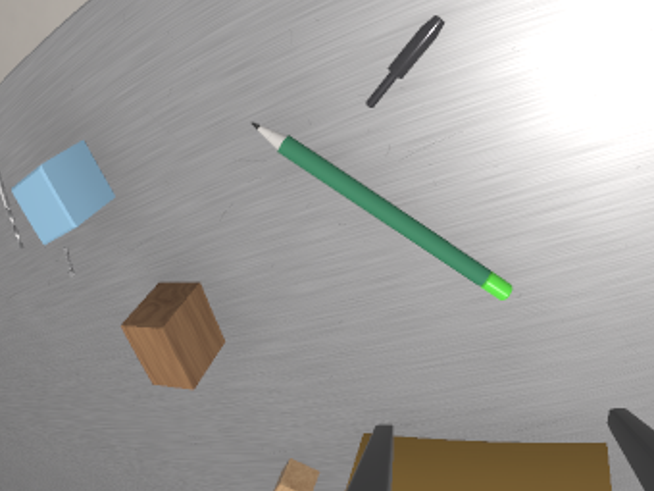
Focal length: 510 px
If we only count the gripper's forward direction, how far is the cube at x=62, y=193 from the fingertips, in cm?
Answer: 7.7 centimetres
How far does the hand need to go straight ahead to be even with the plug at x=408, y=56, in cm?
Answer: 5.3 centimetres
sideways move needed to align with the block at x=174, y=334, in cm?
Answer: 15.6 centimetres to the left
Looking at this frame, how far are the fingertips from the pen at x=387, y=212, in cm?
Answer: 10.6 centimetres
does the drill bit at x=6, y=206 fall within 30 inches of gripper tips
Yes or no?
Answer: yes
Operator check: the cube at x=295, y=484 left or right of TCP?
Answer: left
